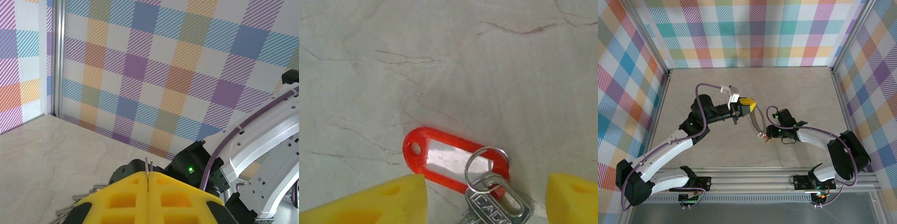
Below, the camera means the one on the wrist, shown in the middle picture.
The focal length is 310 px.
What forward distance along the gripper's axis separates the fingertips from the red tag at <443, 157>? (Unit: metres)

Approximately 0.032 m

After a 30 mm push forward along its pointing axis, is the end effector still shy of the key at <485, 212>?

No

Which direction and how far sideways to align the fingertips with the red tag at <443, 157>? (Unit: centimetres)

Left: 1.7 cm

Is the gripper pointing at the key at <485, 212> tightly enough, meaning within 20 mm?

No

